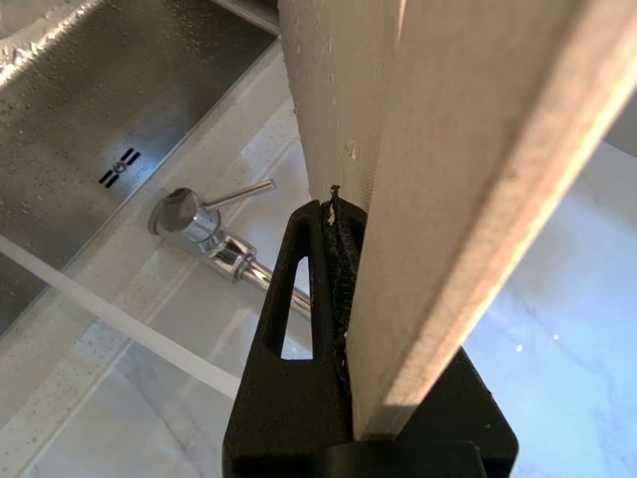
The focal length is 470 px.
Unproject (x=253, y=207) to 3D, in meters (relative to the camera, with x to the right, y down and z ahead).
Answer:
(-0.084, -0.041, 0.604)

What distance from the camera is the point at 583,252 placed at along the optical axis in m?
0.633

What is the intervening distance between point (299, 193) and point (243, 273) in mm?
157

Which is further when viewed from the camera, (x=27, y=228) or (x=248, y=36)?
(x=248, y=36)

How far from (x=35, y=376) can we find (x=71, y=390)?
1.57 inches

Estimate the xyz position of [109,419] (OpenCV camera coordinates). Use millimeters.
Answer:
(-226, 194, 499)

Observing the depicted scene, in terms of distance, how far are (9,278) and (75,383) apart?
0.138m

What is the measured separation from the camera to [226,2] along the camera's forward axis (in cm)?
57.5

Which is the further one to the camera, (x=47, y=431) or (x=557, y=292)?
(x=557, y=292)

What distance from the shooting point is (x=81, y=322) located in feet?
1.630

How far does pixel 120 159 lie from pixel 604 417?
0.602 m

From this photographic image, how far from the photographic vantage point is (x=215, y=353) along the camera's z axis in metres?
0.535

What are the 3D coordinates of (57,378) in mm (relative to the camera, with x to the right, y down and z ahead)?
(-283, 151, 497)

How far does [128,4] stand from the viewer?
553mm

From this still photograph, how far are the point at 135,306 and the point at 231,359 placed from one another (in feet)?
0.414

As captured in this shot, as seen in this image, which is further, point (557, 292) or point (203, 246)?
point (557, 292)

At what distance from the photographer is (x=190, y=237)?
465mm

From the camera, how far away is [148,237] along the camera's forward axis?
52.7cm

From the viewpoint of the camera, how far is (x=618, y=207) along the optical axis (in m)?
0.659

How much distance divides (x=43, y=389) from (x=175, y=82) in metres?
0.368

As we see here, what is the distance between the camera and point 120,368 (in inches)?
20.39
